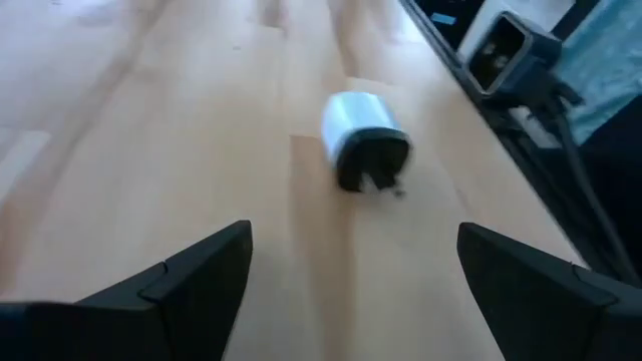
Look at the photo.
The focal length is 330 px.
Guess how far pixel [494, 319] is from the lens. -> 8.6 centimetres
Guess how far pixel [614, 251] is from the lens. -> 14.5 centimetres
Guess how far pixel [157, 107] is from the lens. -> 13.9 centimetres
Guess how far pixel [305, 200] is from the lens. -> 12.3 centimetres
Guess how far pixel [186, 81] is from the lens. -> 15.5 centimetres
